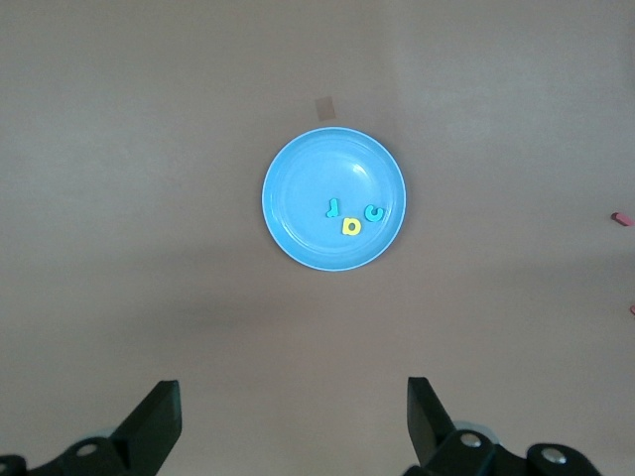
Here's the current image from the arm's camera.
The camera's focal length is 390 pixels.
What's the camera's distance to the blue plate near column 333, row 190 (cm)? Number only.
Answer:
54.5
Left or right of the claw is the blue plate?
Answer:
right
Gripper-frame vertical error to the blue plate (cm)?
Answer:
10.1 up
